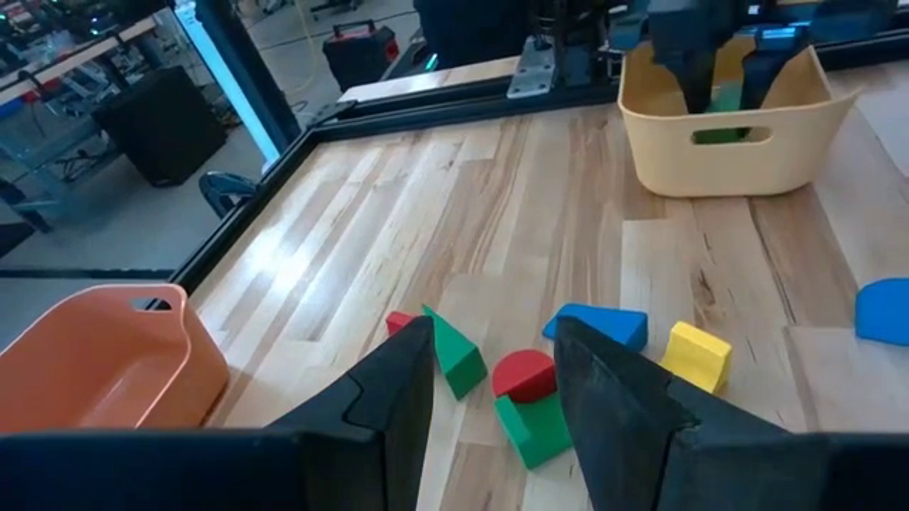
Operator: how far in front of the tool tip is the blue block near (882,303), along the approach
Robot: about 4.7 in
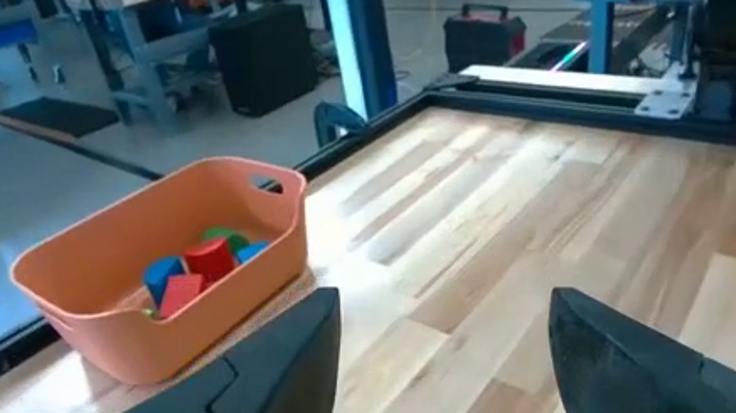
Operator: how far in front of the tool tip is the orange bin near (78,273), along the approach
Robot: about 11.7 in
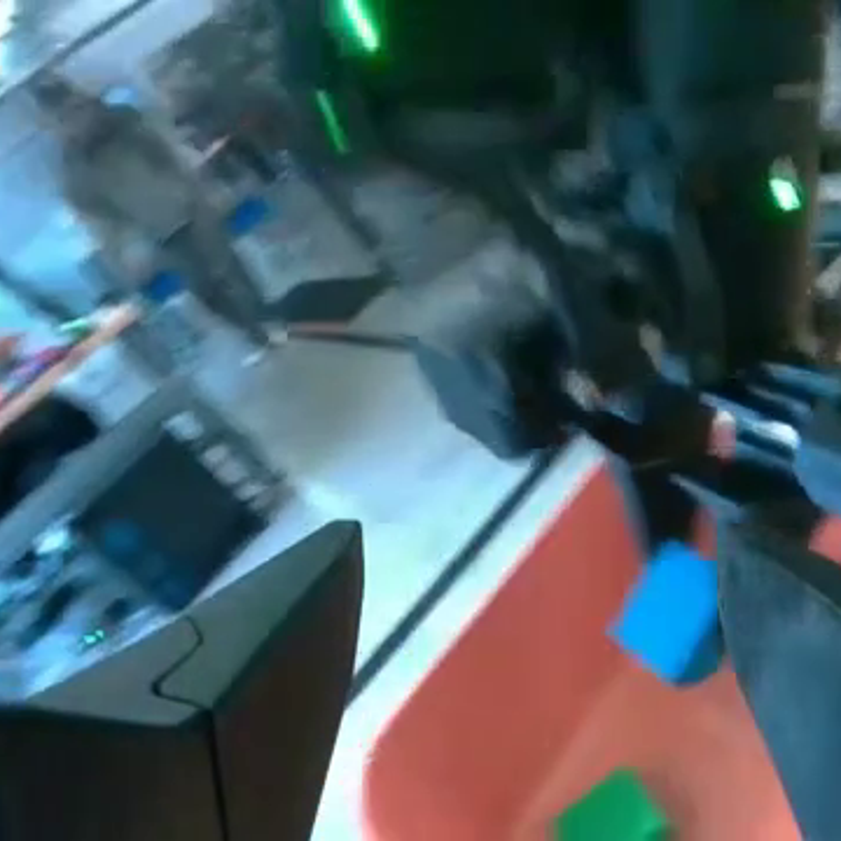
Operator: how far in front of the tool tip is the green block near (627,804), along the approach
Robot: about 4.5 in
